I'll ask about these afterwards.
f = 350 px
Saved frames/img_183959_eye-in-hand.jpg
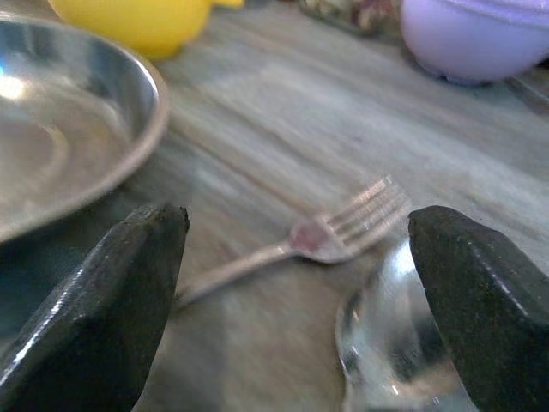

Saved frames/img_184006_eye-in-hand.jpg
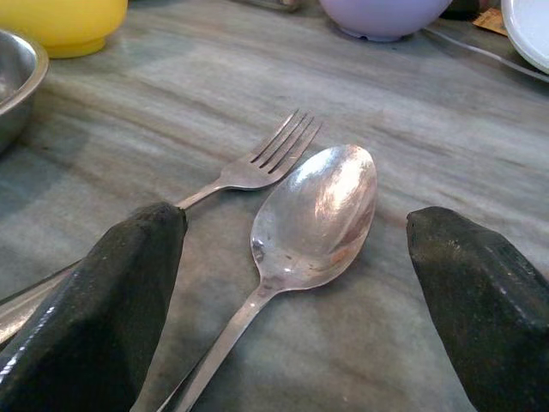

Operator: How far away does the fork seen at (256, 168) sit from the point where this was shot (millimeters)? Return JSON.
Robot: {"value_mm": 162}
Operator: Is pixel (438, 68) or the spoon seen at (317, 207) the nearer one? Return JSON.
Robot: {"value": "spoon seen at (317, 207)"}
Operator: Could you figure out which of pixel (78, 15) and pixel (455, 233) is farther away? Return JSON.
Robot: {"value": "pixel (78, 15)"}
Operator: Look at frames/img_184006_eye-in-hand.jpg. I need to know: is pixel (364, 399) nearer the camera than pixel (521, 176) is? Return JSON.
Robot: {"value": true}
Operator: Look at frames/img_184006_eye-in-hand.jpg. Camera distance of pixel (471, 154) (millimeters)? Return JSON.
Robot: {"value_mm": 194}
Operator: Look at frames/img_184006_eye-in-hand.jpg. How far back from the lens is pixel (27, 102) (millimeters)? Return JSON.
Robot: {"value_mm": 147}
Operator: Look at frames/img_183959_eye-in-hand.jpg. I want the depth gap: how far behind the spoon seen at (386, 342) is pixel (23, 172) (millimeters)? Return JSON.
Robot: {"value_mm": 30}
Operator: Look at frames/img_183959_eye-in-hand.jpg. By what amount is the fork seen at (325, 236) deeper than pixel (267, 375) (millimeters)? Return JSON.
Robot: {"value_mm": 41}
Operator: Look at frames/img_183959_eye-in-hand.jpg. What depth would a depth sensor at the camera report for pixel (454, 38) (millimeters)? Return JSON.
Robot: {"value_mm": 252}
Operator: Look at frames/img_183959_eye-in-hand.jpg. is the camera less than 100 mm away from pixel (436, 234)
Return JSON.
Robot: {"value": true}
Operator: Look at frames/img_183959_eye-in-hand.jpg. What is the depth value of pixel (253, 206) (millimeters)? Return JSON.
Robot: {"value_mm": 152}
